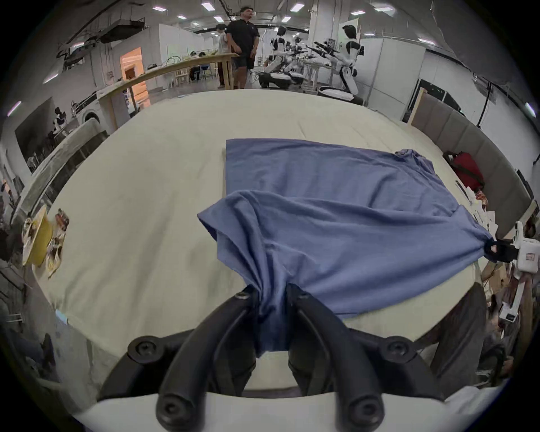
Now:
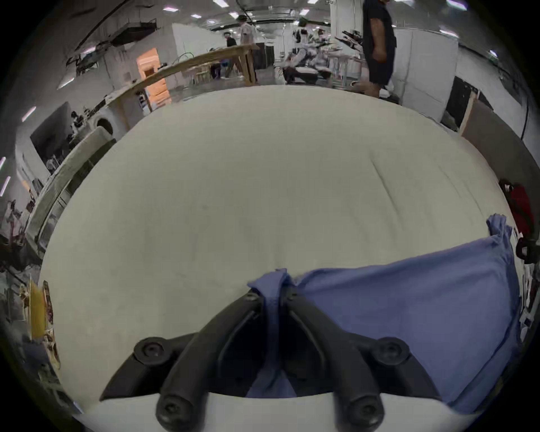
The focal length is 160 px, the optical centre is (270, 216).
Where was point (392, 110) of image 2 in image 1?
[336, 105]
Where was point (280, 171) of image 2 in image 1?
[253, 125]
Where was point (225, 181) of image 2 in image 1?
[227, 128]
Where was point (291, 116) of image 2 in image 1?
[260, 107]
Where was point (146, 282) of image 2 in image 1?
[190, 156]
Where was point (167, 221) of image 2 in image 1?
[199, 140]
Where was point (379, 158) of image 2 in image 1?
[306, 122]
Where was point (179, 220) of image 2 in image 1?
[206, 139]
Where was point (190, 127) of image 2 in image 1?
[197, 111]
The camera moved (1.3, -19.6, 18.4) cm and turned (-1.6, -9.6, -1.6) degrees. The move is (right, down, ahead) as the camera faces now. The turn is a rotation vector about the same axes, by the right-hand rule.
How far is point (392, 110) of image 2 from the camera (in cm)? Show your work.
Same point in image 1: (336, 105)
Lens distortion: too large to triangulate
Depth ~ 39.2 cm
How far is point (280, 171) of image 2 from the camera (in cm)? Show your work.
Same point in image 1: (253, 125)
Lens distortion: too large to triangulate
Depth ~ 19.0 cm
